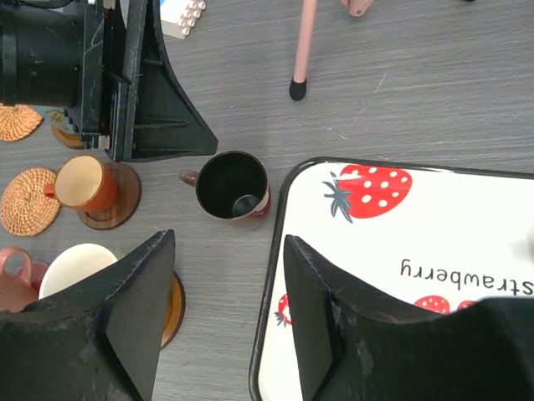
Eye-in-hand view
Prompt: Which would a vertical shutter slit moving right-to-left across the frame expose last, the brown mug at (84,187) or the dark brown cup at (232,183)?
Response: the brown mug

Prompt: Where should a highlight box go to cover the brown mug, left or right?
Response: left

